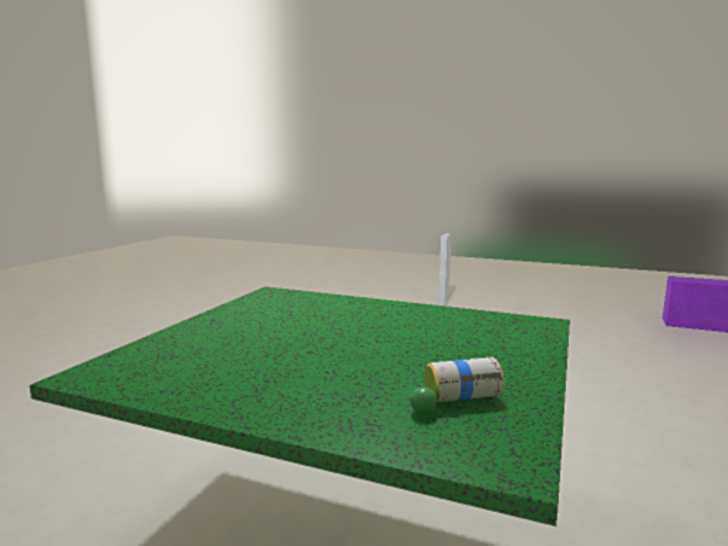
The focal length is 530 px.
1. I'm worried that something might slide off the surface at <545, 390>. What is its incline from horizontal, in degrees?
0
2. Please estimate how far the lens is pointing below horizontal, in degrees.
13
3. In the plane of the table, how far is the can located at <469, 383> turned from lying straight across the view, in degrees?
13
